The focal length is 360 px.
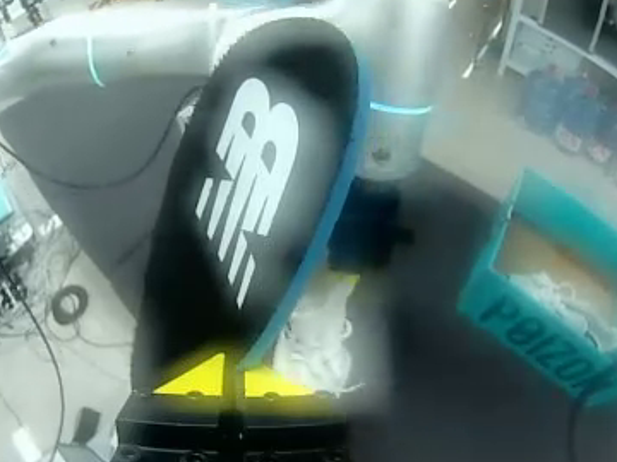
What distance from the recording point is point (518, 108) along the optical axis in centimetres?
220.7

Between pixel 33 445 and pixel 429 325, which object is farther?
pixel 33 445

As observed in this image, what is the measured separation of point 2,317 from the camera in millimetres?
1317

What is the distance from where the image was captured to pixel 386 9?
0.759ft

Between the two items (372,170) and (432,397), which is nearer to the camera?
(372,170)

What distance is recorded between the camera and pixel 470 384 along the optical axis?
1.820 ft

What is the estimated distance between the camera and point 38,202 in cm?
172.7

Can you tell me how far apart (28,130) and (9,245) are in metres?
0.897

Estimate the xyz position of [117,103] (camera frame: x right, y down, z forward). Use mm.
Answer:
(-602, -418, 1000)

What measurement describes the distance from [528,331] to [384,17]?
0.536m

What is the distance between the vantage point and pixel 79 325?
4.401 ft

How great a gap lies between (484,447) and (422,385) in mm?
172

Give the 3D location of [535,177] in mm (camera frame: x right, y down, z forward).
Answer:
(471, -104, 629)

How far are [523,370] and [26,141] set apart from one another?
1.520m

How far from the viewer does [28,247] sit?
150.5 cm

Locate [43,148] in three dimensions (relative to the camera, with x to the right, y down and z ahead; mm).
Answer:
(-823, -268, 899)

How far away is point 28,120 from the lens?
99.7 centimetres

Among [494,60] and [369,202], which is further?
[494,60]

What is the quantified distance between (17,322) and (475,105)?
305.4cm

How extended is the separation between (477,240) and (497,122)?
1.858 m

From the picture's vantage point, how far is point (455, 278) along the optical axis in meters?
0.670

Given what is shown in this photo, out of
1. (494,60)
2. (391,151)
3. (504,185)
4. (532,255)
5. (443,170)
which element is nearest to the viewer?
(391,151)

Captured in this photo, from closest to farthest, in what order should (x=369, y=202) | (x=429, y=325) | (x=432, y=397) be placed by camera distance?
(x=369, y=202)
(x=432, y=397)
(x=429, y=325)
